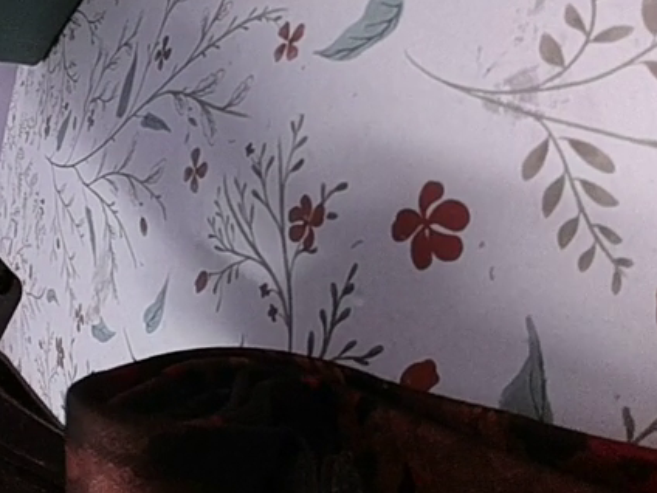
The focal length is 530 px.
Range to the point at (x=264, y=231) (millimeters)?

137

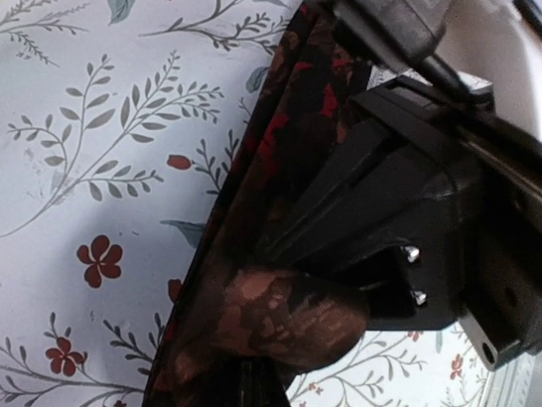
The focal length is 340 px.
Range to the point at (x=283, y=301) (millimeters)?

80

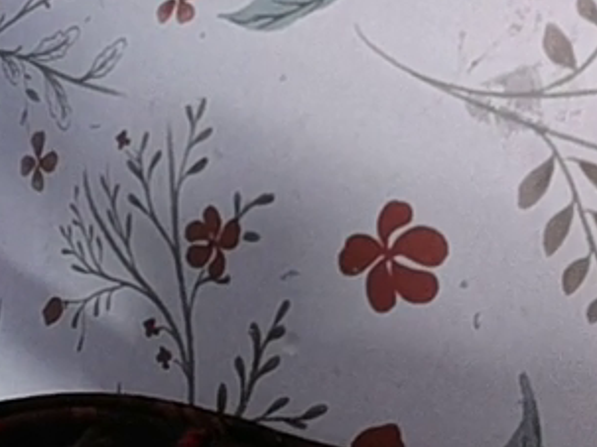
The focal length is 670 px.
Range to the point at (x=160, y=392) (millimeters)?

126

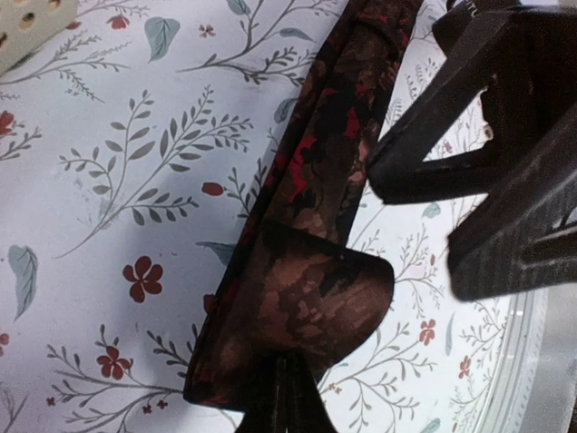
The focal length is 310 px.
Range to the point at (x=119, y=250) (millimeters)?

107

